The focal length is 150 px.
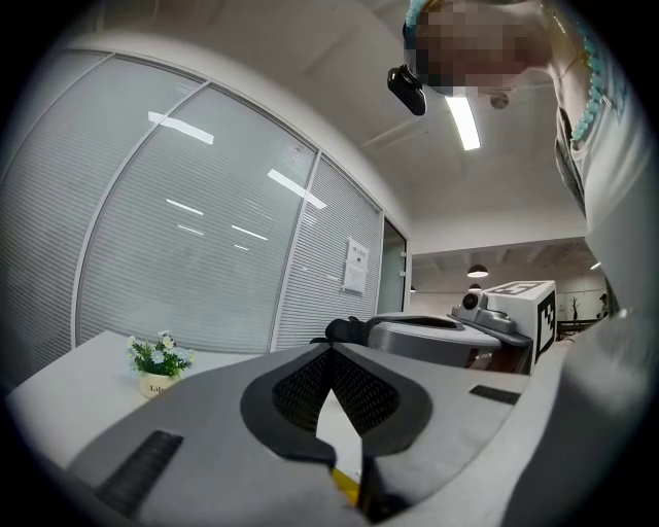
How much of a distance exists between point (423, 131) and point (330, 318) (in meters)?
2.60

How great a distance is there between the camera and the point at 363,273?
1.53 m

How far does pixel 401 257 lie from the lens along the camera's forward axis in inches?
98.65

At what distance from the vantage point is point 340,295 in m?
1.29

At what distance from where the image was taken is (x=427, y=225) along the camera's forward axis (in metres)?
2.52

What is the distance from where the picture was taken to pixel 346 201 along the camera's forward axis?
146.7 centimetres

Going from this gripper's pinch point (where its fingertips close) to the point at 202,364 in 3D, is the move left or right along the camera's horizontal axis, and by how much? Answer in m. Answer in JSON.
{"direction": "left", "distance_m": 0.529}

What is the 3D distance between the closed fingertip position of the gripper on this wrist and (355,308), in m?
1.38

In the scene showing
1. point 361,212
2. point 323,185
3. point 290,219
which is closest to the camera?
point 290,219

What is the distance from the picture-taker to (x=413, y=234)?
2638 mm

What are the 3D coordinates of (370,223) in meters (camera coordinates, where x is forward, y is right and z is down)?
(1.731, 0.462, -0.466)

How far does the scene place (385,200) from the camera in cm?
202.8

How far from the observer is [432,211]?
255.0cm

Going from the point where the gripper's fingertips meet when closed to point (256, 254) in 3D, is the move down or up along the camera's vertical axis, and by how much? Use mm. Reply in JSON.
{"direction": "up", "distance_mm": 108}

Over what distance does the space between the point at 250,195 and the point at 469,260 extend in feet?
14.75

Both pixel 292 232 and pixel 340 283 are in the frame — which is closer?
pixel 292 232

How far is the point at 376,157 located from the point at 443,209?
5.151ft

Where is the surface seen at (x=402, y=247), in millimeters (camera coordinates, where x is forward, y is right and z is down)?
(2551, 1251, -290)

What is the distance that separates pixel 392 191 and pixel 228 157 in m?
2.28

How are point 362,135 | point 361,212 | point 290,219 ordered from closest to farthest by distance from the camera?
point 290,219 → point 361,212 → point 362,135

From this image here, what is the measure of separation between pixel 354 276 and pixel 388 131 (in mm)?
1784

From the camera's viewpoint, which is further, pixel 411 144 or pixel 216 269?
pixel 411 144

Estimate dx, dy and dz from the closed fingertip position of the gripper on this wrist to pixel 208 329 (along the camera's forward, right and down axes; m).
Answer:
(0.523, -0.621, 0.279)

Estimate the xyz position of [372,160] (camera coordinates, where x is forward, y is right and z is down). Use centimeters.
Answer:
(194.3, 60.3, -149.5)

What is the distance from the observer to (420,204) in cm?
275.1

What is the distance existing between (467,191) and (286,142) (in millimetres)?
3163

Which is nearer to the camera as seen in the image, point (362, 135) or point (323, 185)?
point (323, 185)
